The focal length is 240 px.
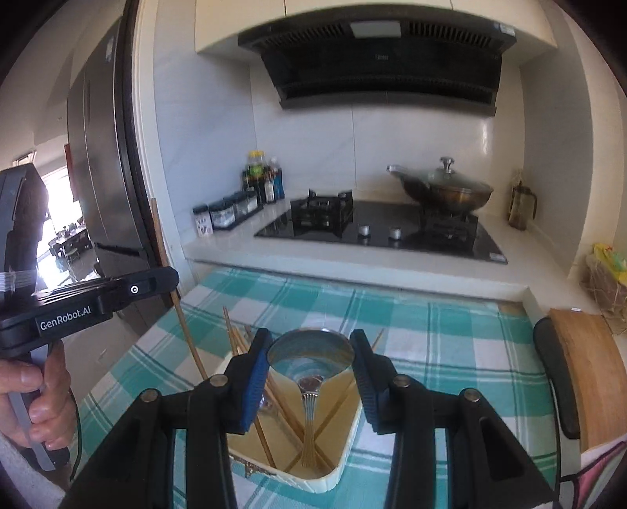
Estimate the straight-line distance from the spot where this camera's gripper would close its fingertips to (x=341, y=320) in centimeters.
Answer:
35.9

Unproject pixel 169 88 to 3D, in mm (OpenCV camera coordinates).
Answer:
(-460, -601, 516)

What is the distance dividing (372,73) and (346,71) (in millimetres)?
95

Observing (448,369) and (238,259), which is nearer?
(448,369)

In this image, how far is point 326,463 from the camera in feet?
0.74

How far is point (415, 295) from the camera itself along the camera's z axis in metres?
0.52

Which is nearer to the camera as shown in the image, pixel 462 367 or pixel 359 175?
pixel 462 367

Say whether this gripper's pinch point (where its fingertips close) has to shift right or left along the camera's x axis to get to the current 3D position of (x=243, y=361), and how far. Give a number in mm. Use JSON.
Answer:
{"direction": "left", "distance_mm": 29}

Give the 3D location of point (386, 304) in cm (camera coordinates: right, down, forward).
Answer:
(16.9, 7.2, 50.3)

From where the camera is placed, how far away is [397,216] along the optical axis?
79.6 cm

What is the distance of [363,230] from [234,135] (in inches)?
28.22

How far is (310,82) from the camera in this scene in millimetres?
721

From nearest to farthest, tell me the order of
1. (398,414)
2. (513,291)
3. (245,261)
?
(398,414)
(513,291)
(245,261)

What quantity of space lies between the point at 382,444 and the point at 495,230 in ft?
2.67

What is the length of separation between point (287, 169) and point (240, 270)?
64.0 centimetres

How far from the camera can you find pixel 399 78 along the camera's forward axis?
1.991ft

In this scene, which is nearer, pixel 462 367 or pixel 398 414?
pixel 398 414

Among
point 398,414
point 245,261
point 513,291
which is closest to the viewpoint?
point 398,414

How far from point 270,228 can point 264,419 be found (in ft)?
1.98

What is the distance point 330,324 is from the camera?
18.50 inches

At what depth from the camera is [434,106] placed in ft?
2.33

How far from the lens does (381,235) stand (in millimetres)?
663

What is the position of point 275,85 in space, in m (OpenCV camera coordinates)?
(-0.139, -0.753, 0.757)

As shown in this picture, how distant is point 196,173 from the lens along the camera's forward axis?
2.462ft

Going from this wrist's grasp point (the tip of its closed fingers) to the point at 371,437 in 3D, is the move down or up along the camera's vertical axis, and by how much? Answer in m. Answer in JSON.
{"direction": "down", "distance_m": 0.193}

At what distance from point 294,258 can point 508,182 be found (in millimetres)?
979

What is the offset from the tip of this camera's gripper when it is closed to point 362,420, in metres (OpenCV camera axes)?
(0.075, 0.177, 0.162)
